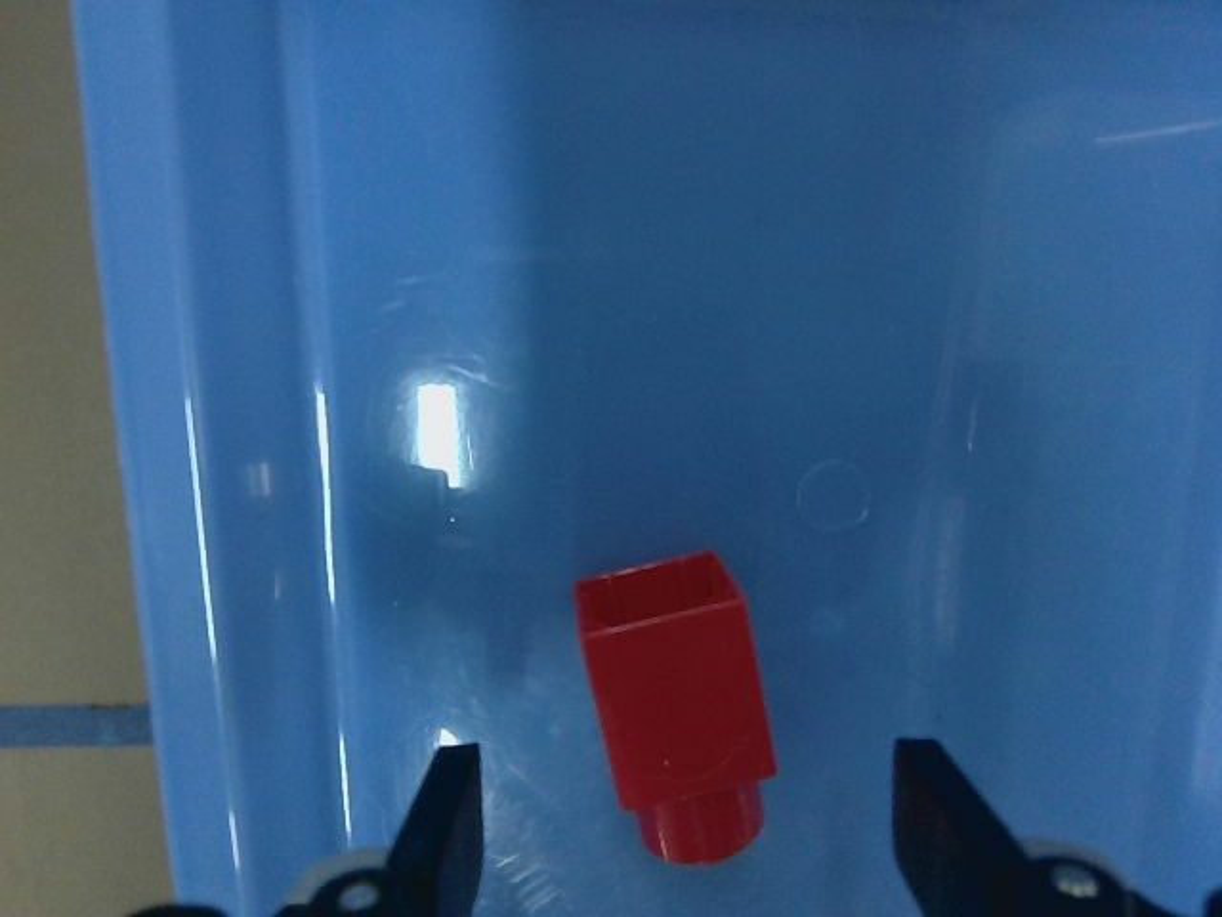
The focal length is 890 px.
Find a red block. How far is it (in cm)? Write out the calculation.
Location: (669, 644)
Edges: (651, 566), (716, 861)
Apparent size = √((716 - 651)² + (861 - 566)²) = 302 px
Actual size ≈ 5.9 cm
Depth = focal length · actual size / apparent size = 890 · 5.9 / 302 = 17.4 cm
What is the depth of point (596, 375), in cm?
17.8
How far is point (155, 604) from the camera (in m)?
0.15
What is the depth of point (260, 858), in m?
0.17
